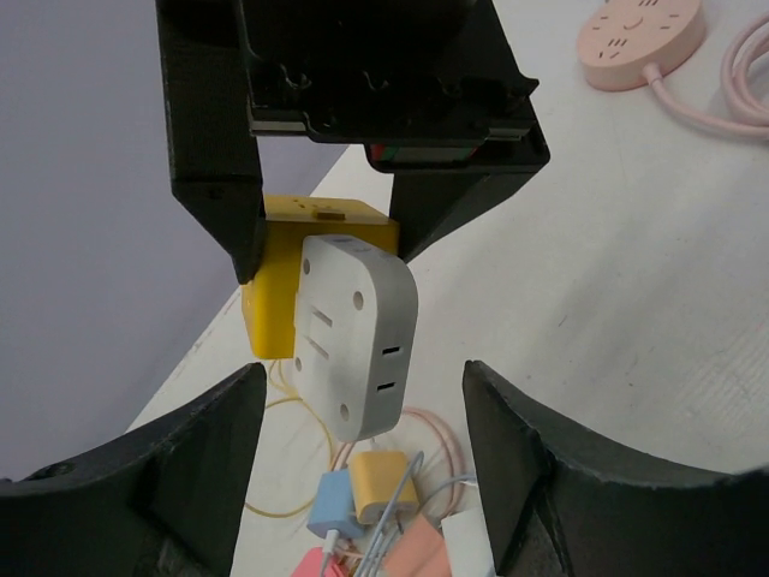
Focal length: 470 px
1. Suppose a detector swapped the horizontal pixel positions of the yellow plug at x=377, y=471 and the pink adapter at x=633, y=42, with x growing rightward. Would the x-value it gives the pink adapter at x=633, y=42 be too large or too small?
Too small
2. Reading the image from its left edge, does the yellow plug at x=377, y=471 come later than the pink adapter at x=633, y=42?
No
